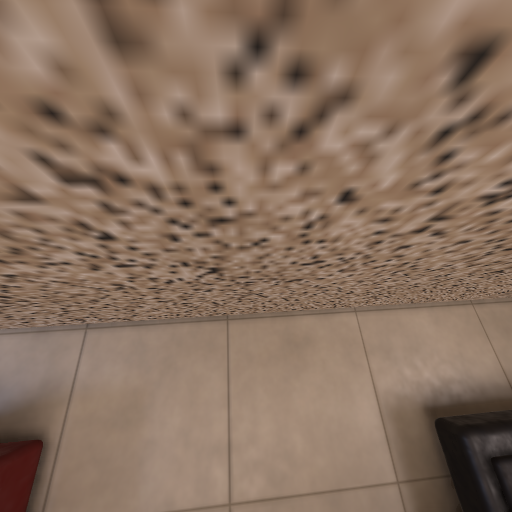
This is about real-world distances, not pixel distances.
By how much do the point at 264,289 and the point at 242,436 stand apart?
64.3 cm

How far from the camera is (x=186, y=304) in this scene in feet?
2.051

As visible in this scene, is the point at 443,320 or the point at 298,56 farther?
the point at 443,320

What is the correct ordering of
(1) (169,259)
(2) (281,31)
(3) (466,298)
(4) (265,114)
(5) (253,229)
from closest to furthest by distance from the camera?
(2) (281,31), (4) (265,114), (5) (253,229), (1) (169,259), (3) (466,298)

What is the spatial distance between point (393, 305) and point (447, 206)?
0.941 m

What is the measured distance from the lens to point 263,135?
12.9 cm

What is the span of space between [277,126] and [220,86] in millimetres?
38

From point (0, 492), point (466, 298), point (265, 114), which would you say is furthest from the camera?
point (466, 298)

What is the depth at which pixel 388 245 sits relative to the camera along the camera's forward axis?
306mm

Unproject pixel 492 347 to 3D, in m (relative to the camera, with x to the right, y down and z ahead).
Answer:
(1.079, 0.418, 0.935)

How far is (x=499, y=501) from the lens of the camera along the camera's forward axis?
1.948 feet

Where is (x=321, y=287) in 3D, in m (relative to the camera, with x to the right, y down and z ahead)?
(0.171, 0.082, 0.535)

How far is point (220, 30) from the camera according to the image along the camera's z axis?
0.084 metres

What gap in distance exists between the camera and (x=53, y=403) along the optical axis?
30.38 inches

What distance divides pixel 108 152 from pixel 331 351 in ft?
3.267

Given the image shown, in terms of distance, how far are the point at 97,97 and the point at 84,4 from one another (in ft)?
0.115

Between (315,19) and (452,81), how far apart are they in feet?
0.272

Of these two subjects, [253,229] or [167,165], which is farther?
[253,229]

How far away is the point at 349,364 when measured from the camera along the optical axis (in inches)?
34.51

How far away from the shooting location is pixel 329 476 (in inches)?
28.81

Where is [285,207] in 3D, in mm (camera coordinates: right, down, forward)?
(29, -47, 201)

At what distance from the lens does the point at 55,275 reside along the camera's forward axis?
12.89 inches
